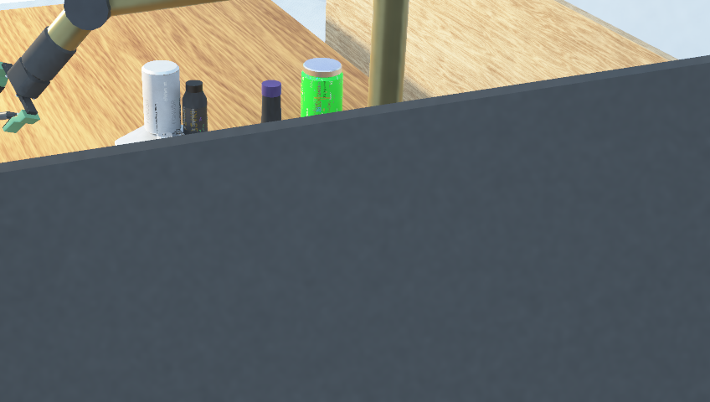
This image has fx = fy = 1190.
closer to camera: the jar located at (321,86) or the spot at (46,33)? Tell me briefly. -> Looks like the spot at (46,33).
In this image, which is closer: the spot at (6,127) or the spot at (153,133)? Tell me briefly. -> It looks like the spot at (6,127) is nearer.
If I drew a straight line from the bottle located at (194,108) to the can located at (161,96), how long would it be in centimeters? Tell me briefly. -> ~6 cm
